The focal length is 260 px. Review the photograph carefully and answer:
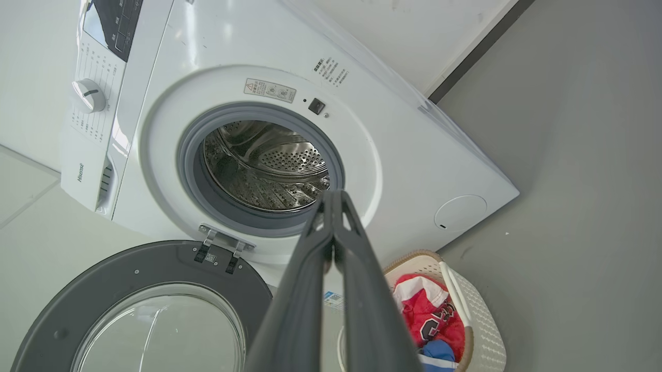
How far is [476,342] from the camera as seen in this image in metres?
0.369

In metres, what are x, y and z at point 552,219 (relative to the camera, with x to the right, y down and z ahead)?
(0.438, 0.074, 0.482)

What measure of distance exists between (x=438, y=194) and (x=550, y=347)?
311 mm

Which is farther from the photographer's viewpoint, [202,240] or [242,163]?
[242,163]

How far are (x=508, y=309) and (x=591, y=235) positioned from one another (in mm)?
196

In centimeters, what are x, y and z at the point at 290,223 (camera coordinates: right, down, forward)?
(-9.4, 10.2, 63.3)

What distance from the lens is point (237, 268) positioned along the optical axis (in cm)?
60.5

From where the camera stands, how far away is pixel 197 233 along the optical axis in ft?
2.051

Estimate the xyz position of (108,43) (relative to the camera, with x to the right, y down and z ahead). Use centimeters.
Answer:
(-34.4, -21.6, 38.2)

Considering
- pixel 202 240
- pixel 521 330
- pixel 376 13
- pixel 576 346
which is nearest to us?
pixel 576 346

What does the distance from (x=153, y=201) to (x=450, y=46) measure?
1.025 meters

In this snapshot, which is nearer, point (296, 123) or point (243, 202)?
point (296, 123)

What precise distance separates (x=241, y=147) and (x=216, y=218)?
38.4 cm

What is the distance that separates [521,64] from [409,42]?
1.173ft

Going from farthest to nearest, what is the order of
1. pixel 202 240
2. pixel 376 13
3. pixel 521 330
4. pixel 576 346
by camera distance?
pixel 376 13, pixel 202 240, pixel 521 330, pixel 576 346

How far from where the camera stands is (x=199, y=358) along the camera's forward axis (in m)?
0.493

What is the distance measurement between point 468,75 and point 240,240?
96.0 centimetres

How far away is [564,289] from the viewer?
1.364ft

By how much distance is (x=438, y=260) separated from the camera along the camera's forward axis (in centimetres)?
47.8

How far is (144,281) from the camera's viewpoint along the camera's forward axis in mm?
502

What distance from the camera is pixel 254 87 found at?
415 millimetres

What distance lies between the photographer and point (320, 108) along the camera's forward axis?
435 millimetres

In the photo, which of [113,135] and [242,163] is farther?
[242,163]
